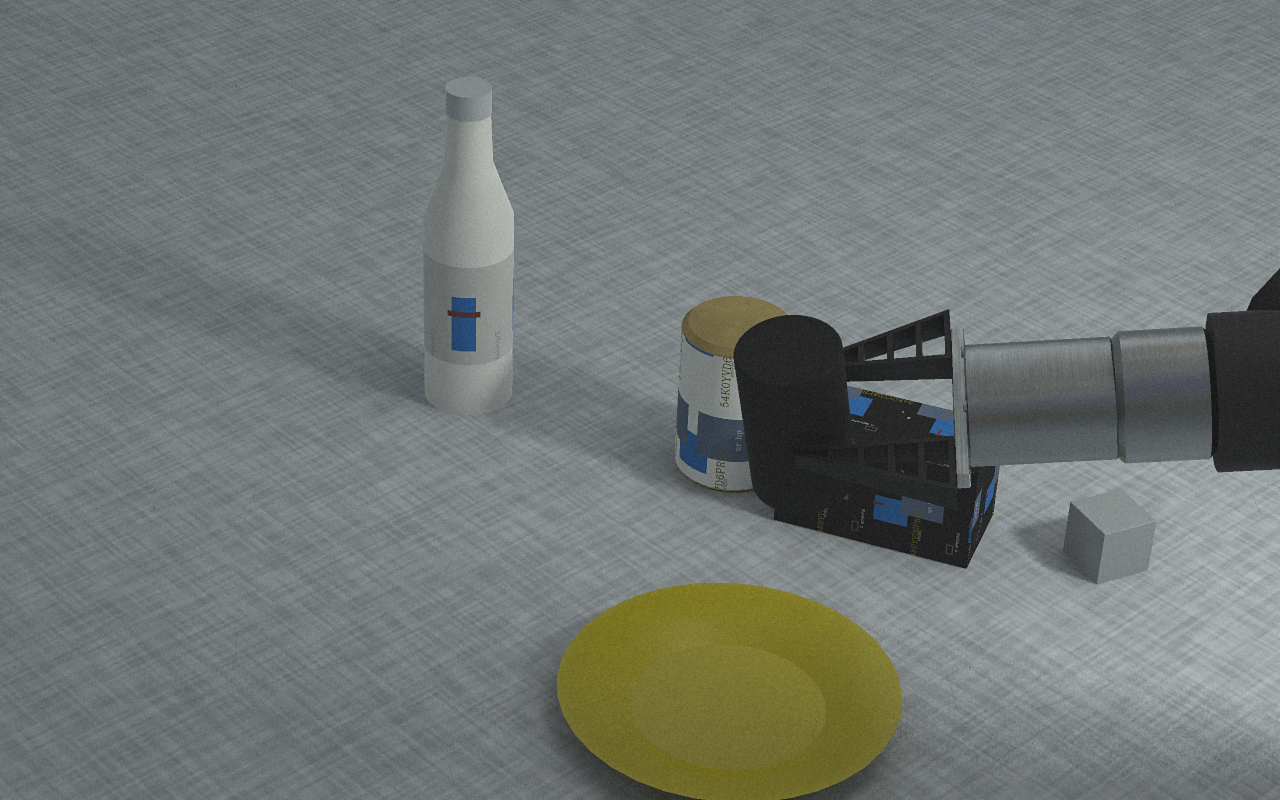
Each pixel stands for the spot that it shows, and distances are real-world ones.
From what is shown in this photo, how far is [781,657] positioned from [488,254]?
34.4 centimetres

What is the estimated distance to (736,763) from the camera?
147.8 cm

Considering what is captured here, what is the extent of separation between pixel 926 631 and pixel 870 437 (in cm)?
13.0

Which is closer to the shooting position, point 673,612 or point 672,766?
point 672,766

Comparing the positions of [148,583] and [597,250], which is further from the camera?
[597,250]

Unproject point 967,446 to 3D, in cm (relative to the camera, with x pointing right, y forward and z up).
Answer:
(13.7, 109.9, -2.0)

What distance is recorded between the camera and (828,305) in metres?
1.916

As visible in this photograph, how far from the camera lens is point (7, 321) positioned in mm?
1856

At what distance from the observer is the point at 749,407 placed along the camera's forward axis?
3.645 feet

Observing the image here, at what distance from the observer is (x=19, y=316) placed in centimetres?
186.2

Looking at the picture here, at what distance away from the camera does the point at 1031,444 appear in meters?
1.101

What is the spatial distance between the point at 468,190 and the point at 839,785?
1.549 ft

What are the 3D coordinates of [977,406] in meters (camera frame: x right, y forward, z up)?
(0.141, 1.096, -0.003)

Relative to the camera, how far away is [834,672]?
1.542 m

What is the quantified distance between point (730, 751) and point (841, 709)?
7.4cm

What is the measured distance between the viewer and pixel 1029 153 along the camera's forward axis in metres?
2.131

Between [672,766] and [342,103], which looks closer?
[672,766]

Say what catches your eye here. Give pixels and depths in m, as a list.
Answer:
- block (1109, 536): 1.621 m
- bottle (468, 264): 1.712 m
